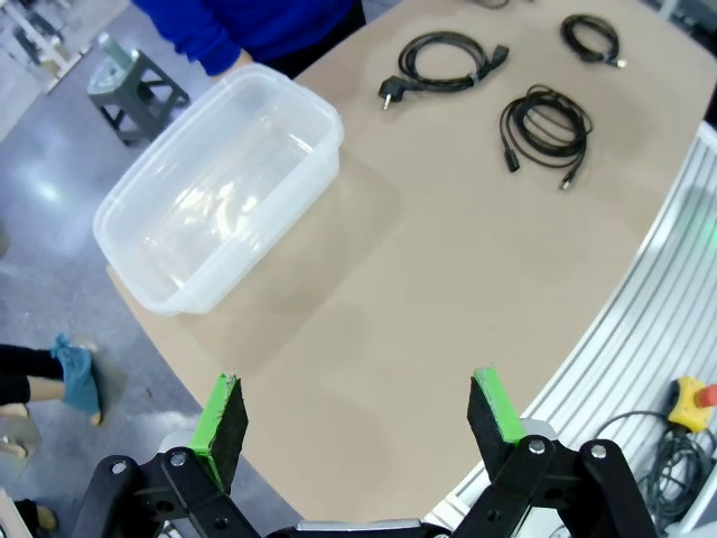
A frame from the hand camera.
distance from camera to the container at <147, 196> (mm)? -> Looks like 504 millimetres.
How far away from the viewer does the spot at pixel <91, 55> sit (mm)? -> Around 2199 millimetres.
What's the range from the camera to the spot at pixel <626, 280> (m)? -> Somewhere near 0.605 metres.
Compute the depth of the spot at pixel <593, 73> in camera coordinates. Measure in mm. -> Somewhere near 574 millimetres.
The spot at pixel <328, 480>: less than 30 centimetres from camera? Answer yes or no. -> no
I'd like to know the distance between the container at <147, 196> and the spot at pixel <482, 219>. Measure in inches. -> Close to 18.1 inches.
